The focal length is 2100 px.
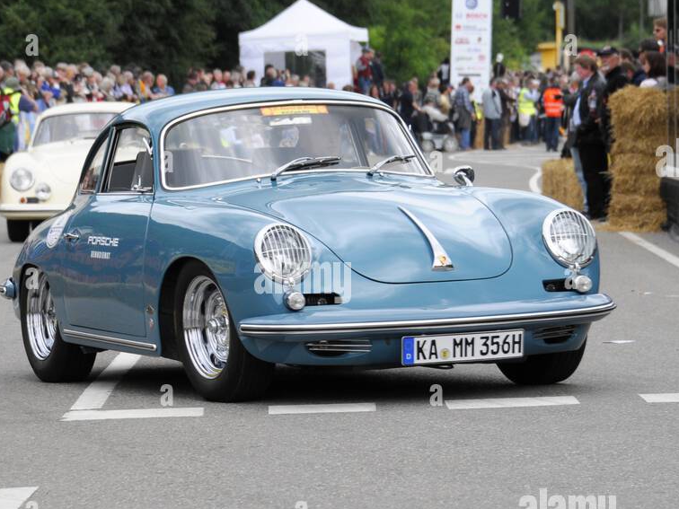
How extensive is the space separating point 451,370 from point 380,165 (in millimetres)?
1144

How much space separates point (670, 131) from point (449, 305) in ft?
46.9

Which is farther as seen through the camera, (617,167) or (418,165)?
(617,167)

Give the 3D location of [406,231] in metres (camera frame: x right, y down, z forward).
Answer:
(0.31, -0.11, 9.70)

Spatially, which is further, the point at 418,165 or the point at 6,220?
the point at 6,220

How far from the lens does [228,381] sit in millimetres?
9799

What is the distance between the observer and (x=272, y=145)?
10.8 meters

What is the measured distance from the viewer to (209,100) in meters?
11.0

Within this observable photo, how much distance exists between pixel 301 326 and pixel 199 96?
232cm

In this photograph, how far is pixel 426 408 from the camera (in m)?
9.58

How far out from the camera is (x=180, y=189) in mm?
10668

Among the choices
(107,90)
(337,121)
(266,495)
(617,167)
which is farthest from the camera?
(107,90)

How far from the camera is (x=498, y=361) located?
9.93m

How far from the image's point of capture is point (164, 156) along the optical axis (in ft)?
35.5

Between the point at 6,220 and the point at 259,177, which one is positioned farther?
the point at 6,220

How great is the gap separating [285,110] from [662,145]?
1263cm

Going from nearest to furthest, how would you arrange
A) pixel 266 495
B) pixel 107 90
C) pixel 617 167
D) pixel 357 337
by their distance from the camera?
1. pixel 266 495
2. pixel 357 337
3. pixel 617 167
4. pixel 107 90

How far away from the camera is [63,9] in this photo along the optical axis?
176ft

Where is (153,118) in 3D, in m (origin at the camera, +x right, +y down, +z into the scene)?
(-0.98, -0.71, 11.04)

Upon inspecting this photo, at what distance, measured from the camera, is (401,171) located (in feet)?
36.2

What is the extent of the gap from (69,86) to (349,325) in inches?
1248

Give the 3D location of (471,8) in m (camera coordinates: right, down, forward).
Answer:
(3.40, -6.35, 54.55)

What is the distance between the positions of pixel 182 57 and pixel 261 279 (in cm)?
5732
